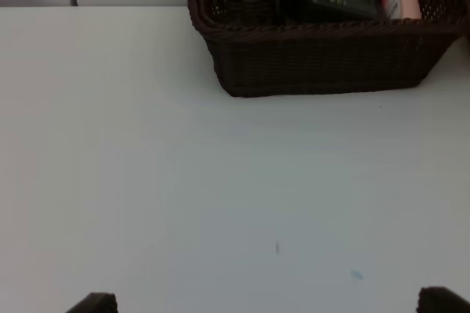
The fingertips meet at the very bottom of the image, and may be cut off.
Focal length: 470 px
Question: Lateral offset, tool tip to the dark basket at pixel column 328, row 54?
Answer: Around 7.5 centimetres to the right.

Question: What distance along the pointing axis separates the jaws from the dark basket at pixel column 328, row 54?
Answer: I'd say 40.1 centimetres.

